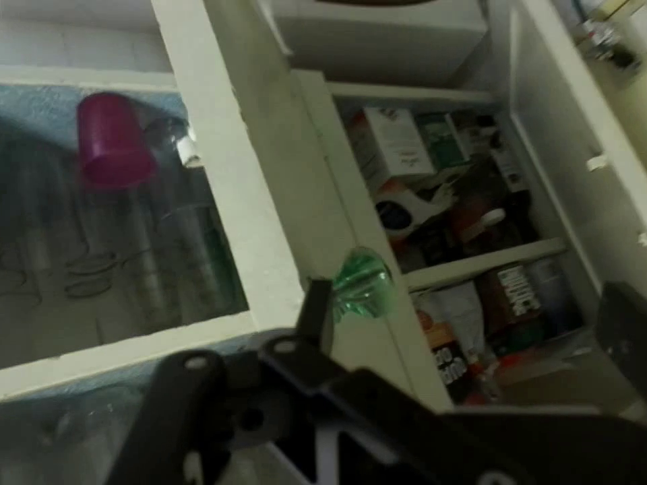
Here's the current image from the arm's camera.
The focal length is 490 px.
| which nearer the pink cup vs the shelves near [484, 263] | the pink cup |
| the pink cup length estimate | 0.106 metres |
